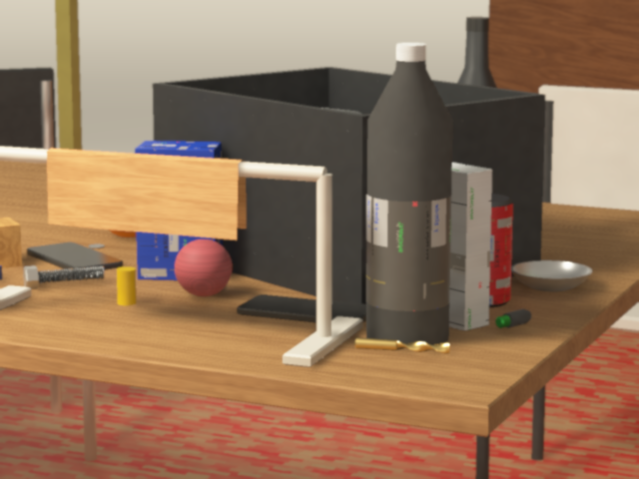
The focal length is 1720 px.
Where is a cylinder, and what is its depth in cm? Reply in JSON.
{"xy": [126, 285], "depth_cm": 195.0}
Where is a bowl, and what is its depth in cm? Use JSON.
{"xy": [551, 274], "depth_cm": 207.5}
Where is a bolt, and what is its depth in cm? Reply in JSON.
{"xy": [59, 275], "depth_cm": 203.9}
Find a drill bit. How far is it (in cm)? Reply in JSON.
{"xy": [399, 345], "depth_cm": 176.8}
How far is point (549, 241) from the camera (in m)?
2.297
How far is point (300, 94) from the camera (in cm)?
234.1
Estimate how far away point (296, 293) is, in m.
2.012
